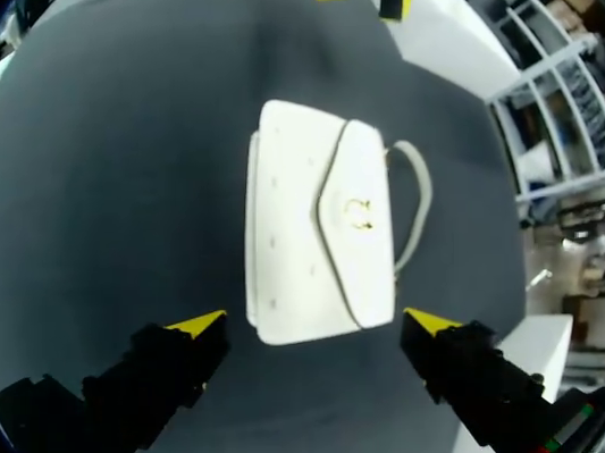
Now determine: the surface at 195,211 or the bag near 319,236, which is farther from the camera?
The surface at 195,211.
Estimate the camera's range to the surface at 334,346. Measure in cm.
23.5cm.
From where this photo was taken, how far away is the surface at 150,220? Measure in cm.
20.2cm.
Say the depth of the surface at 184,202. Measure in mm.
215mm.
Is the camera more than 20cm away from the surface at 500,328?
Yep.
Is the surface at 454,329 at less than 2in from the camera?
Nope.
